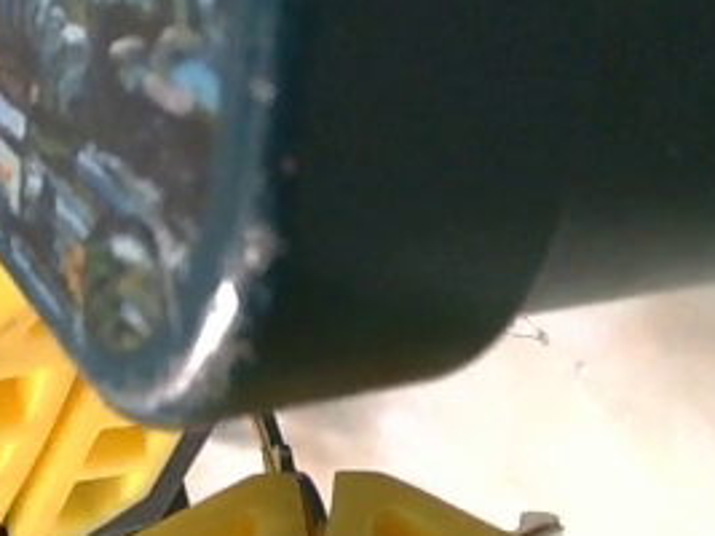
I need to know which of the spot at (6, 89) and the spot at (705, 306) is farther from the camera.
the spot at (705, 306)
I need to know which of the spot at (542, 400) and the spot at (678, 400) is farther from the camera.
the spot at (542, 400)
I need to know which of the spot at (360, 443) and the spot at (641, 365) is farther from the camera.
the spot at (360, 443)
